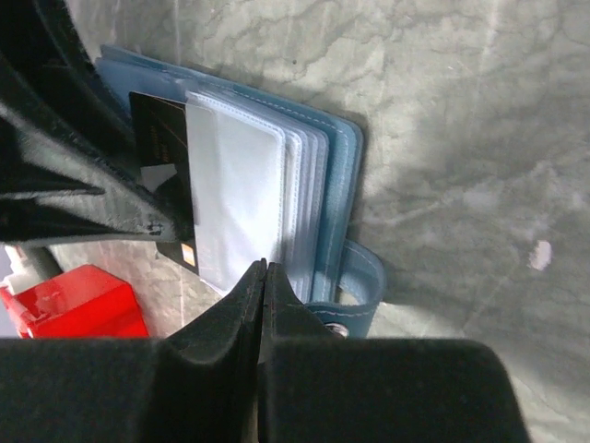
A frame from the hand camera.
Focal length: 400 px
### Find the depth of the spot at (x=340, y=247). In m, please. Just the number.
0.141

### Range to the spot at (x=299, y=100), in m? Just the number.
0.135

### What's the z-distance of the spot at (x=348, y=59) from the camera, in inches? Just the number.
4.6

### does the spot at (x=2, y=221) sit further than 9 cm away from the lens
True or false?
True.

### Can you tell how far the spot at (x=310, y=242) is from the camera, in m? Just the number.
0.140

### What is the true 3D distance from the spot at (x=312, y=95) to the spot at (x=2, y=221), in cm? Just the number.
14.1

